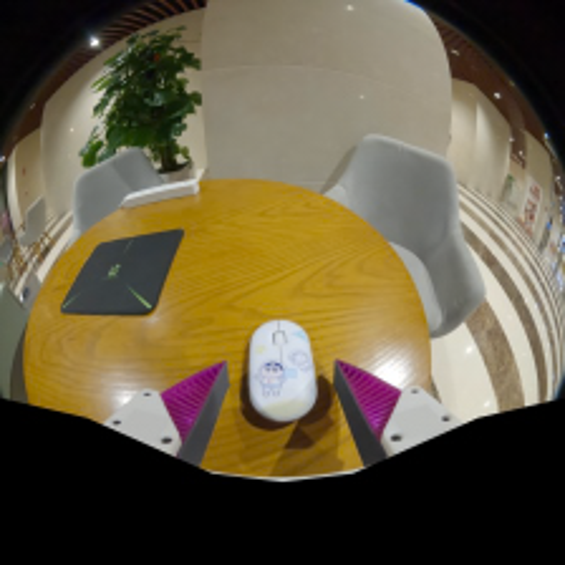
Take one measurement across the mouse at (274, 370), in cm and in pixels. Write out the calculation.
True size ~ 5.5 cm
Opposite edges: (250, 370), (314, 370)
Apparent size = 314 - 250 = 64 px
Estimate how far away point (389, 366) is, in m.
0.203
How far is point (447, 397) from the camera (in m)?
0.873
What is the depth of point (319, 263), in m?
0.315
